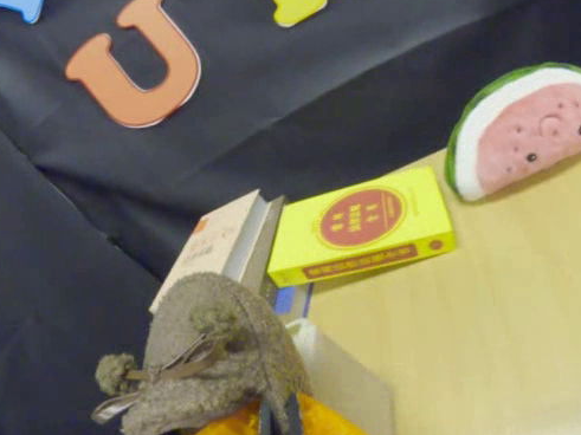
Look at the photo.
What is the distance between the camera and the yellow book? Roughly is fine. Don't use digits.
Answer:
Five hundred nineteen millimetres
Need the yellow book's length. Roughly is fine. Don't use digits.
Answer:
Two hundred fifty-seven millimetres
